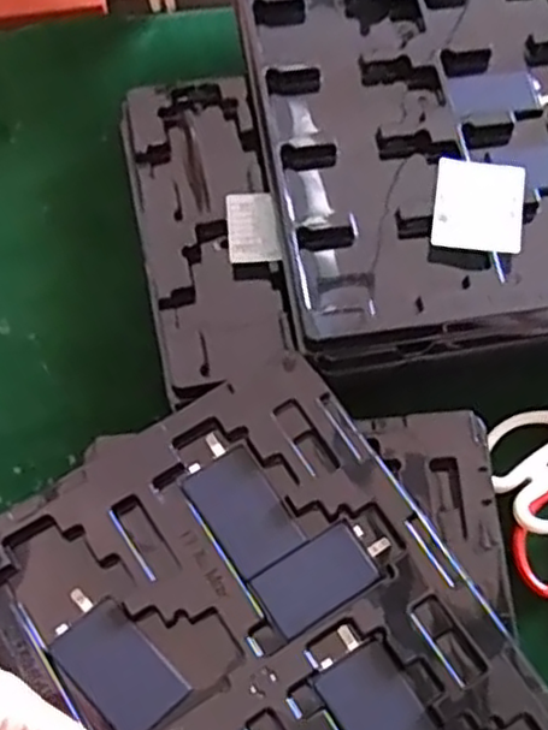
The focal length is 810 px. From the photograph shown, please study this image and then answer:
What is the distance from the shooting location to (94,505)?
1.376 feet

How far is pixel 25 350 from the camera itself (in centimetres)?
54.0

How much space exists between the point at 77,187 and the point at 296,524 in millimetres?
306

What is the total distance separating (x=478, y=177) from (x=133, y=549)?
0.29m

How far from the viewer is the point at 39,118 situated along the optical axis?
0.62m

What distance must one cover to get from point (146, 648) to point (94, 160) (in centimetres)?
35.4

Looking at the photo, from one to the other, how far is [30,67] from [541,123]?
373 mm

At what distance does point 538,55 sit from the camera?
552 millimetres

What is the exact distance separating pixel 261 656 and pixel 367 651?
5.3cm

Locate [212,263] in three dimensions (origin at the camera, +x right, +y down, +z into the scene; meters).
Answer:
(-0.038, -0.063, 0.538)

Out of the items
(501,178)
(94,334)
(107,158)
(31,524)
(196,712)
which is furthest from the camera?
(107,158)

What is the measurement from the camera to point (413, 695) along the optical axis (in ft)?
1.23

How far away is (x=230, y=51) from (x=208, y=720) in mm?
484

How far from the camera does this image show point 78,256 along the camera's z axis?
0.56 metres

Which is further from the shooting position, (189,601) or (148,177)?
(148,177)

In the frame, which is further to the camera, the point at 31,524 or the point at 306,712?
the point at 31,524

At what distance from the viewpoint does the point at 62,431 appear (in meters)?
0.51

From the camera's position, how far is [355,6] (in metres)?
0.57

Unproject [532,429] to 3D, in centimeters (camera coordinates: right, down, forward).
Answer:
(16.2, 4.1, 49.4)

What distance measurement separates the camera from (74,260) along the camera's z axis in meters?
0.56

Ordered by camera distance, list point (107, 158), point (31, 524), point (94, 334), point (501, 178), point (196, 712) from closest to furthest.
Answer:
point (196, 712) → point (31, 524) → point (501, 178) → point (94, 334) → point (107, 158)

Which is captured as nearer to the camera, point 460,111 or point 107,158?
point 460,111

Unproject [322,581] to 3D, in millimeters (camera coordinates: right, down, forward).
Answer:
(25, 111, 403)
